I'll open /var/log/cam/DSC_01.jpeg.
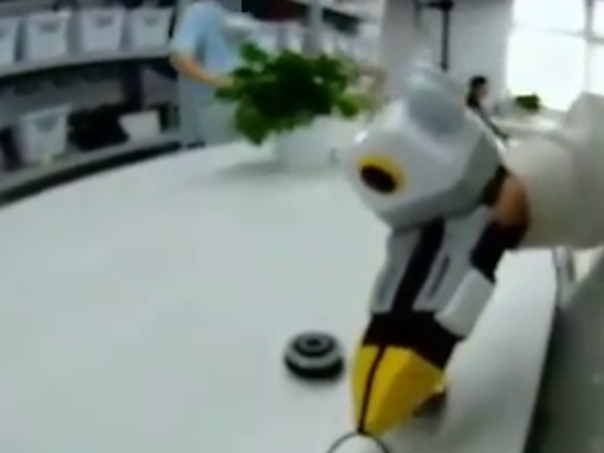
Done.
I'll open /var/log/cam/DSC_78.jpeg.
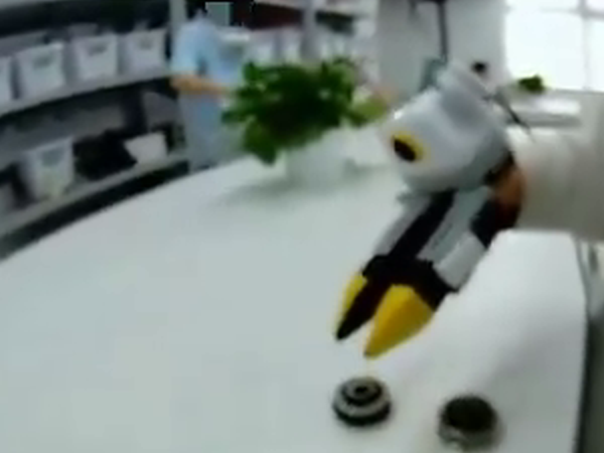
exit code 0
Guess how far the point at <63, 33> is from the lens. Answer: I'd estimate 222.9 centimeters.
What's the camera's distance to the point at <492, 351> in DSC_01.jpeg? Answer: It's 30.7 centimeters away.
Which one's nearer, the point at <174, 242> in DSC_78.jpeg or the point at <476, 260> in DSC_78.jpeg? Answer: Closer: the point at <476, 260> in DSC_78.jpeg
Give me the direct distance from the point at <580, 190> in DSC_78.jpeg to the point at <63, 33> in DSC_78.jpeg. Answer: I'd say 290.0 centimeters.
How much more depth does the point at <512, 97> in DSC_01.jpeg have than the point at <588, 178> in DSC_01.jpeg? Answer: By about 377.1 centimeters.
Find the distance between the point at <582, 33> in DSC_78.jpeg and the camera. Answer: Approximately 389.9 centimeters.
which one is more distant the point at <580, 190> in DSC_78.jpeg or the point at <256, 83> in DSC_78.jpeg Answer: The point at <256, 83> in DSC_78.jpeg is the farther one.
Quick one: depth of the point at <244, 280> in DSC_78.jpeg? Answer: About 55.6 centimeters from the camera.
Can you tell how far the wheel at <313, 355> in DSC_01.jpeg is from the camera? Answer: The camera is 29.0 centimeters from the wheel at <313, 355> in DSC_01.jpeg.
